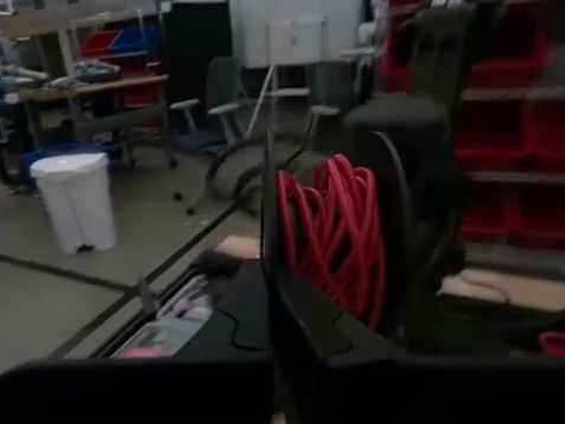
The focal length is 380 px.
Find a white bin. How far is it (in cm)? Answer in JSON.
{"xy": [70, 176], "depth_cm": 229.2}
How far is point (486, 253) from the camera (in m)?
1.645
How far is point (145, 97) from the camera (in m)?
3.872
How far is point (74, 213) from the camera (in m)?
2.427
